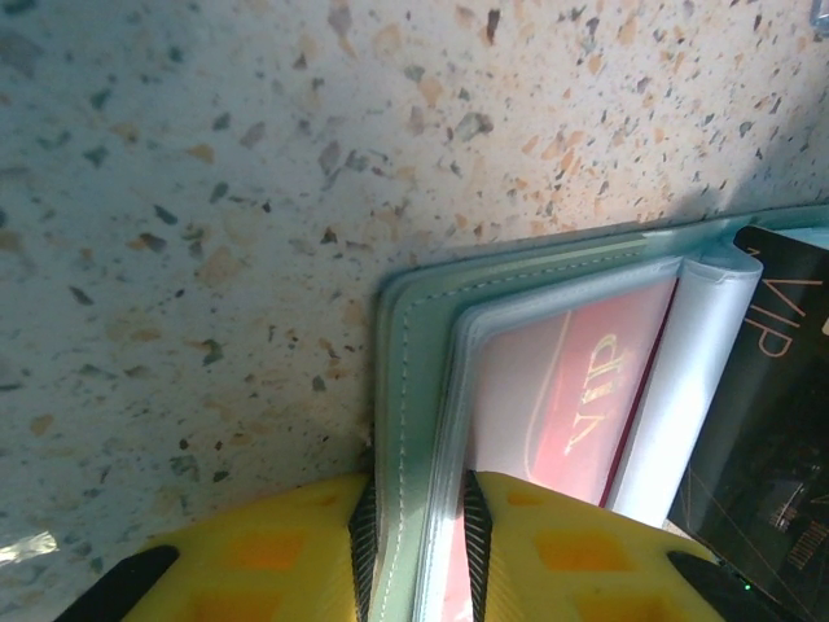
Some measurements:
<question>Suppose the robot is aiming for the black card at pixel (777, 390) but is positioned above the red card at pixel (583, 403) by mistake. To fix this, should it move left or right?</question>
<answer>right</answer>
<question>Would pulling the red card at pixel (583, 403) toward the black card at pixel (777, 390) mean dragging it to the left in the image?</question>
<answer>no</answer>
